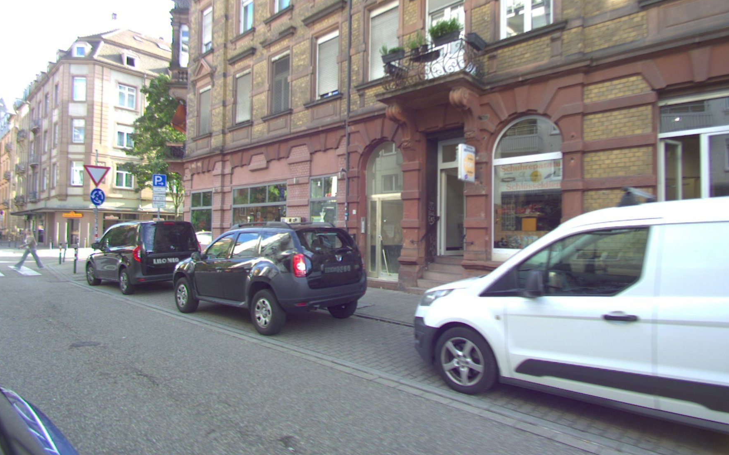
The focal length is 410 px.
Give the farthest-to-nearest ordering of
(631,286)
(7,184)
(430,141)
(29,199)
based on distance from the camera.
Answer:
1. (7,184)
2. (29,199)
3. (430,141)
4. (631,286)

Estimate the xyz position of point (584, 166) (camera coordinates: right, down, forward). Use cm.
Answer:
(403, -109, 753)

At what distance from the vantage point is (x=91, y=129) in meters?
35.0

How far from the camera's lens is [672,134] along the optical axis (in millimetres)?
6937

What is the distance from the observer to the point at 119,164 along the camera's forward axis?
3655 centimetres

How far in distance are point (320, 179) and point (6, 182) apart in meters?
60.1

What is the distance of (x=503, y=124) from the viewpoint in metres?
8.60

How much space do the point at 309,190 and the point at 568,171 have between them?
24.4 ft

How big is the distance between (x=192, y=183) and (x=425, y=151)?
1216cm

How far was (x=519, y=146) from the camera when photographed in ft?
43.4

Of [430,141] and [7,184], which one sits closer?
[430,141]

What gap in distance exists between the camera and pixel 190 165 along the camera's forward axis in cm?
1823

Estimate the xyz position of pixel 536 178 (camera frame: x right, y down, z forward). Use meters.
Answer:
(3.69, -1.02, 8.86)

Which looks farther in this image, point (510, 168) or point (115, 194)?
point (115, 194)

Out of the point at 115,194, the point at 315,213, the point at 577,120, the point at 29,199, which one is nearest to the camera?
the point at 577,120

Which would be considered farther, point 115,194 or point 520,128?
point 115,194

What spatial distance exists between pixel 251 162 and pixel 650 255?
13871 mm

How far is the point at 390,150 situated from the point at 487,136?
159 inches

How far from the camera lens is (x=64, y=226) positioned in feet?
114

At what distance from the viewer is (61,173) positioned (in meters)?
34.8

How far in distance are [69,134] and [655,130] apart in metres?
41.5

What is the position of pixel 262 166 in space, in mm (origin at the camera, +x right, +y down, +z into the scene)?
(-3601, -2118, 14666)

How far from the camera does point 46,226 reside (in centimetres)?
3770
